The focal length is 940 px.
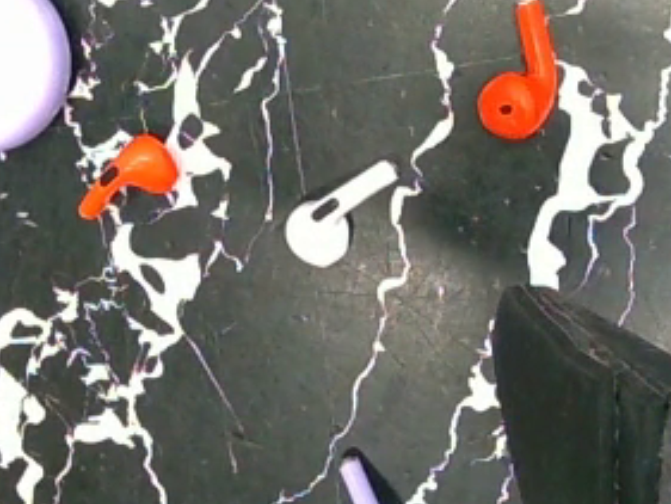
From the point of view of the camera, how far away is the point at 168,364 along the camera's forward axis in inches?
10.45

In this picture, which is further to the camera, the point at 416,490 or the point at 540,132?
the point at 416,490

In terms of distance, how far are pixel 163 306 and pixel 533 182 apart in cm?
10.6

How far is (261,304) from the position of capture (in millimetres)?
255

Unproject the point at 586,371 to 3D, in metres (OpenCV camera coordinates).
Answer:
(0.029, 0.014, 0.111)

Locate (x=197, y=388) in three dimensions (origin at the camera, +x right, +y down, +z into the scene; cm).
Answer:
(-3.9, 3.8, 26.5)

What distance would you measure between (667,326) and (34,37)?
172mm

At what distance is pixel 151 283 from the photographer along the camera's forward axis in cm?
26.1

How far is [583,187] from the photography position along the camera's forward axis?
22.9 cm

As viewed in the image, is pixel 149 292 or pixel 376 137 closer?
pixel 376 137

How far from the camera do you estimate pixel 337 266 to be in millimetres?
247

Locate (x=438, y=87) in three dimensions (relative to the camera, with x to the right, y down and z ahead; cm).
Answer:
(2.5, -4.1, 23.1)

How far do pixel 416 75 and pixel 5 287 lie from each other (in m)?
0.135

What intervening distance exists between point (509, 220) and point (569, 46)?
0.145 ft

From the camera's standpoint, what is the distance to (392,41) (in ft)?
0.757

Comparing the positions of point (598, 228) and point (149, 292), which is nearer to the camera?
point (598, 228)

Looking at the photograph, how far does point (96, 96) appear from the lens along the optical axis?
0.824 ft

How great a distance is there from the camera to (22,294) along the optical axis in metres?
0.271

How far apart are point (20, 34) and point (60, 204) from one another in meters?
0.052

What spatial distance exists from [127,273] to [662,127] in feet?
0.473

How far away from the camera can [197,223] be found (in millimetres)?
253
